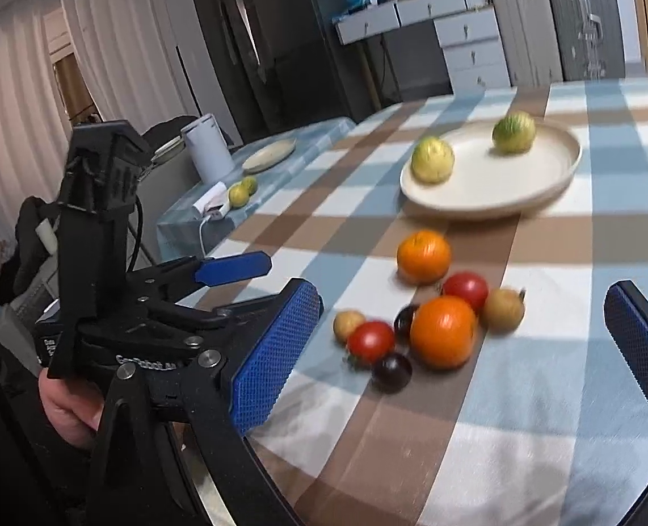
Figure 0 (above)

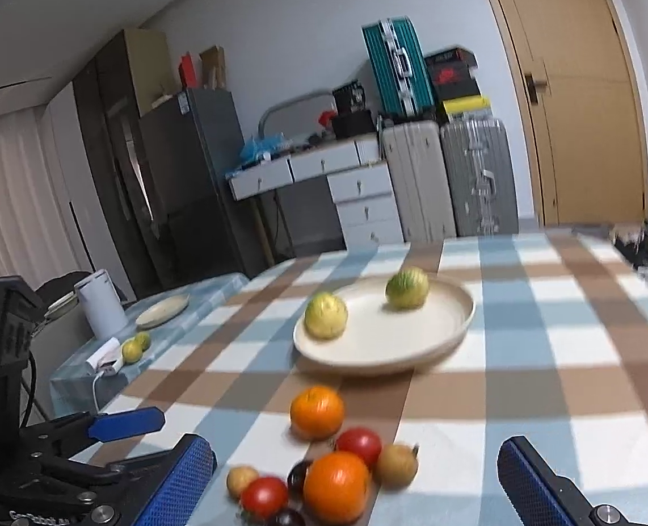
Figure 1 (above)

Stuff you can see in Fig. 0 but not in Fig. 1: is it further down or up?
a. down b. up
a
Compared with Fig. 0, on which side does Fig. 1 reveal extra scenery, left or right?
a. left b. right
b
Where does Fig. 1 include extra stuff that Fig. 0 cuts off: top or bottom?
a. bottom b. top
b
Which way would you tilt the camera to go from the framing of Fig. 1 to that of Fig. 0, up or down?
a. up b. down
b
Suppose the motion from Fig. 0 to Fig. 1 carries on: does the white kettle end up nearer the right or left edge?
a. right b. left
b
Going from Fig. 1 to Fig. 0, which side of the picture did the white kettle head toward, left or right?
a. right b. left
a
